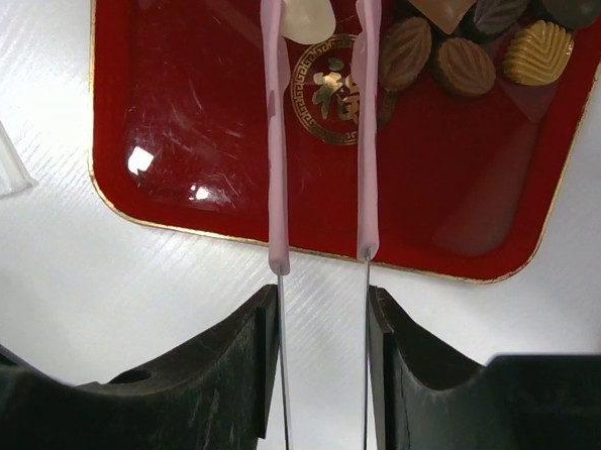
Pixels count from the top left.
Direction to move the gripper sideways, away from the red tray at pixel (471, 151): left.
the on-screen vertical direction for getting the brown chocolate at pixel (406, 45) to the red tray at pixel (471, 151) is down
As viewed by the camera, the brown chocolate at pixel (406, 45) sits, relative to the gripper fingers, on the right.
